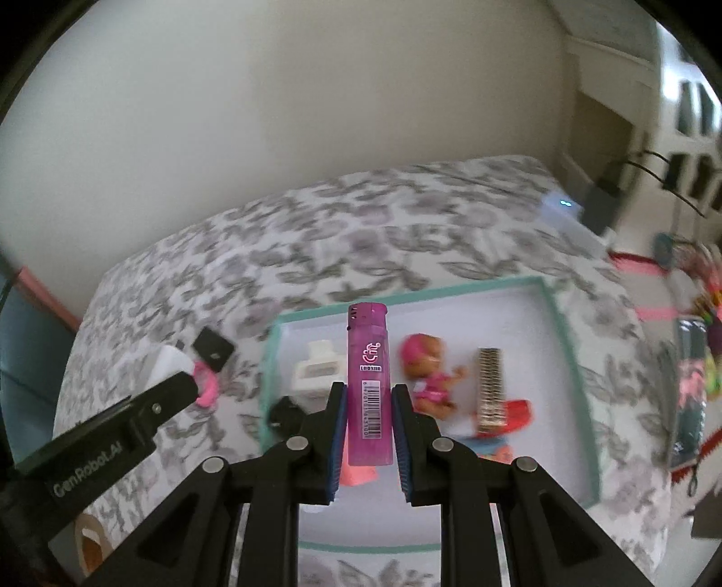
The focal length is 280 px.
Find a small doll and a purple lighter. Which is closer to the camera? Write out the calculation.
Small doll: pixel (422, 351), depth ≈ 22.8 cm
Purple lighter: pixel (369, 375), depth ≈ 12.2 cm
Depths: 12.2 < 22.8
Closer: purple lighter
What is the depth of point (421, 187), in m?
0.406
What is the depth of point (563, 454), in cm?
18.0
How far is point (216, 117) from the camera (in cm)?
37.5
